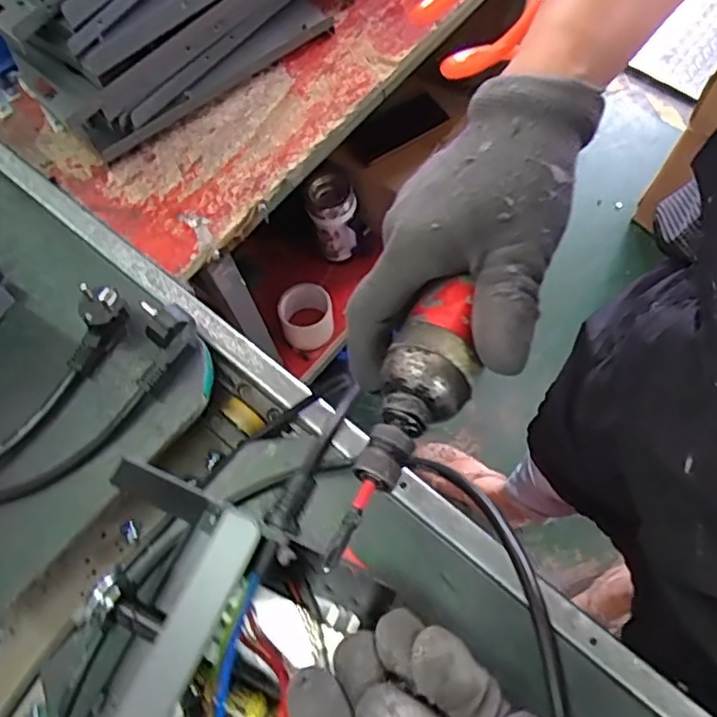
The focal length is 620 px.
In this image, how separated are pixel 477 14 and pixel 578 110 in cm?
52.8

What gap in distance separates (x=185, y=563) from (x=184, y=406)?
12.6 centimetres

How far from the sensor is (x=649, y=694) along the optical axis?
411 millimetres

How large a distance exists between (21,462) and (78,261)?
177mm

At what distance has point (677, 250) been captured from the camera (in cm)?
38.2

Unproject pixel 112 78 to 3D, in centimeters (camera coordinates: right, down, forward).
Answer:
(-21.0, -23.9, 53.1)

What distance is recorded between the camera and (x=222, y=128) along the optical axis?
0.62 meters

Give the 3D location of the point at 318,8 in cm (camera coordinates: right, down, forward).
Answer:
(-4.2, -36.6, 65.0)

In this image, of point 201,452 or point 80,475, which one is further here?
point 201,452

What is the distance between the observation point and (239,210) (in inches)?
23.13

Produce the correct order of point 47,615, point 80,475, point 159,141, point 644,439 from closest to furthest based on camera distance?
point 644,439
point 80,475
point 47,615
point 159,141

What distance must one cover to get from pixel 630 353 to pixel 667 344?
4.1 centimetres

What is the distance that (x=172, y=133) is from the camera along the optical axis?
2.015 feet

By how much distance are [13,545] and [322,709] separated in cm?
35.6

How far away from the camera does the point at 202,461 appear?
56.4cm

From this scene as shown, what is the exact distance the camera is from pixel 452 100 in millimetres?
1036

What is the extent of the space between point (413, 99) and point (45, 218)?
2.052ft

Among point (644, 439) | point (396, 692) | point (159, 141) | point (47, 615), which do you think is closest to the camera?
point (396, 692)

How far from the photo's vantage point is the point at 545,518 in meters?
1.02

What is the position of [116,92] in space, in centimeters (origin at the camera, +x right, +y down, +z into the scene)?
(-21.2, -23.3, 54.6)

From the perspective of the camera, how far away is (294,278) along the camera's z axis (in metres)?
1.08

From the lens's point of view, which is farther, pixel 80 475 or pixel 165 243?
pixel 165 243
